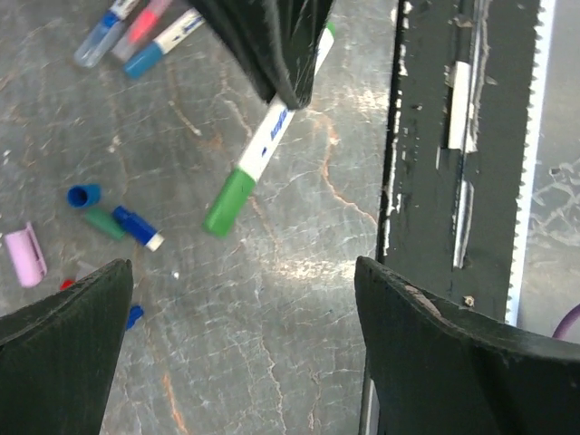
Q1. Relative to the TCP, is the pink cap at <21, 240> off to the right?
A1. no

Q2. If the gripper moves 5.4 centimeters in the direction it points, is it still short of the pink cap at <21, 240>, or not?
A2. yes

